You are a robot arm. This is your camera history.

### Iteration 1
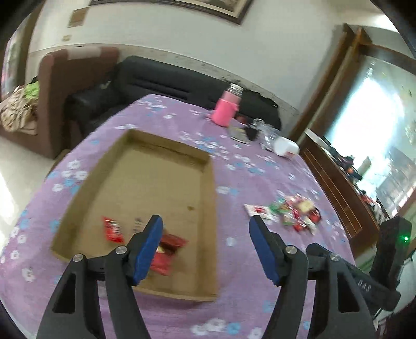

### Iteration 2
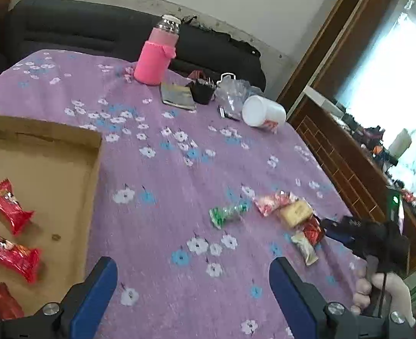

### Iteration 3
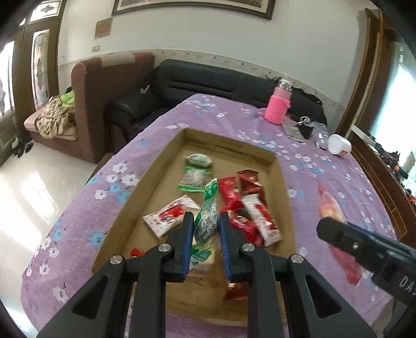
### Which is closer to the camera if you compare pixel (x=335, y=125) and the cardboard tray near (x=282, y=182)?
The nearer one is the cardboard tray near (x=282, y=182).

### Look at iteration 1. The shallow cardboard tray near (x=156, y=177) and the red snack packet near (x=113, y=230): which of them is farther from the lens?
The shallow cardboard tray, it's more distant.

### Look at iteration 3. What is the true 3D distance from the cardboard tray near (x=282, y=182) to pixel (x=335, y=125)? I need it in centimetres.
Best guess: 201.1 centimetres.

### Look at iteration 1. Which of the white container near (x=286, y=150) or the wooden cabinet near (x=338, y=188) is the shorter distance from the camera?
The white container is in front.

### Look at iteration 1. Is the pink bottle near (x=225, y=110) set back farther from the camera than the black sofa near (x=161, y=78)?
No.

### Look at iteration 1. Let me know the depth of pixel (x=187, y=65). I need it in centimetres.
Estimated at 138.9 centimetres.

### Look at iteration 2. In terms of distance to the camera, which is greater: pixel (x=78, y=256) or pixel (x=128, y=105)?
Pixel (x=128, y=105) is more distant.

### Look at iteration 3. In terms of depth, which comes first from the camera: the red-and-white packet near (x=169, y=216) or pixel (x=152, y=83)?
Closer: the red-and-white packet near (x=169, y=216)

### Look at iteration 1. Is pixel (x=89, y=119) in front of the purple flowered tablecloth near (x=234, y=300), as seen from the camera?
No.

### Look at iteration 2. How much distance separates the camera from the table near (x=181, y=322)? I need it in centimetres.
About 18.9 centimetres.

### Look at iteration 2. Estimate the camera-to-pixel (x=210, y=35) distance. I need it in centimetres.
Somewhere near 142.2 centimetres.

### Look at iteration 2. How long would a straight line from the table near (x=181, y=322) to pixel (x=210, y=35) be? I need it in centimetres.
I'd say 162.6 centimetres.

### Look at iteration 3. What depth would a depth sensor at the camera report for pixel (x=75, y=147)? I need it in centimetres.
Estimated at 108.9 centimetres.

